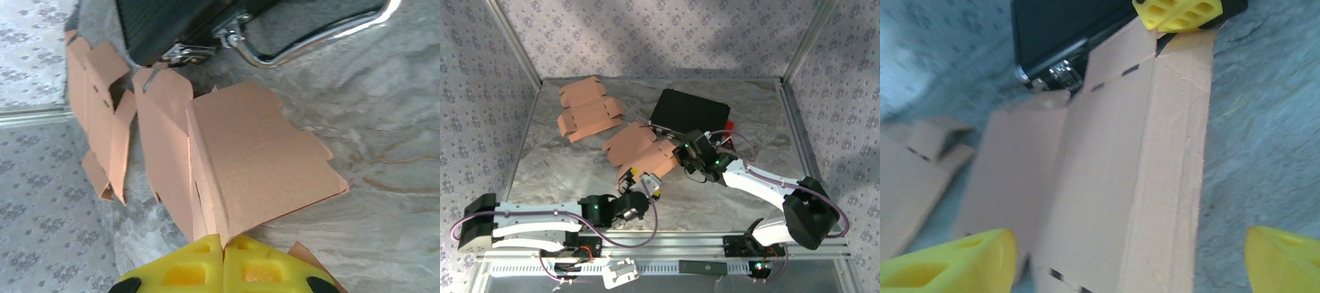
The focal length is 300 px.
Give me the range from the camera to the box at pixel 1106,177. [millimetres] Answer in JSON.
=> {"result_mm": 180}
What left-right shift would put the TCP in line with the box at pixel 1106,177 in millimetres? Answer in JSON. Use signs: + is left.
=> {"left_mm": 13}
